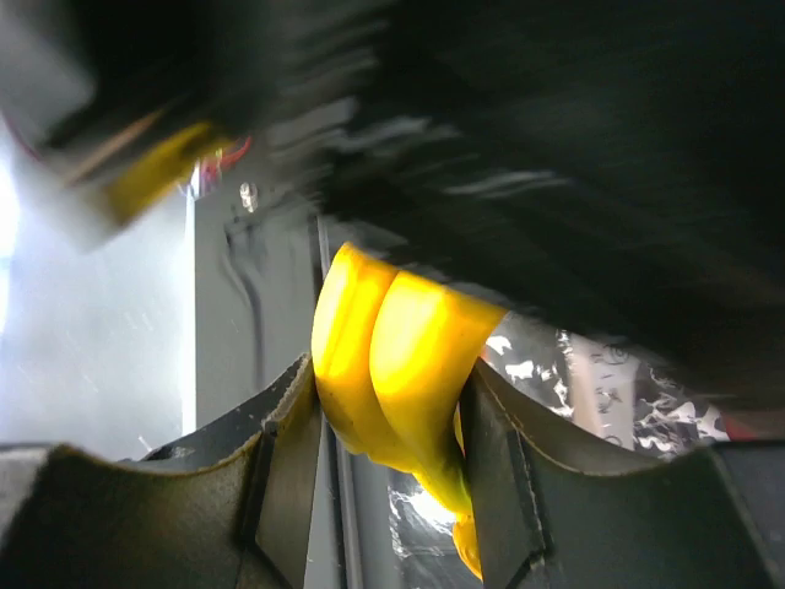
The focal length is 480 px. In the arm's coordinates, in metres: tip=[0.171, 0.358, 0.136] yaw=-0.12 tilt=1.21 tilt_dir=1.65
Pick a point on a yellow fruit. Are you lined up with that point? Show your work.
Yellow fruit: pixel (368, 319)
Where the gripper would land if it went straight down: (391, 362)
Offset right in the image ~ 0.014 m (measured parallel to the ground, though from here the point appears left of the landing spot)
Offset up in the image ~ 0.004 m
Image right, in the arm's axes = (cos(yaw), sin(yaw)) = (cos(-0.12), sin(-0.12)) = (0.993, -0.120)
Image up, in the arm's axes = (-sin(yaw), cos(yaw)) = (0.120, 0.993)
Move = offset right * image right + offset up * image up = 0.014 * (0.993, -0.120) + 0.004 * (0.120, 0.993) = (0.014, 0.002) m
Goal = tip + move = (0.171, 0.358) + (0.014, 0.002) = (0.185, 0.360) m
Distance to move = sqrt(0.014**2 + 0.002**2) = 0.014 m
Lined up (within 0.02 m)? 0.014 < 0.02, so yes
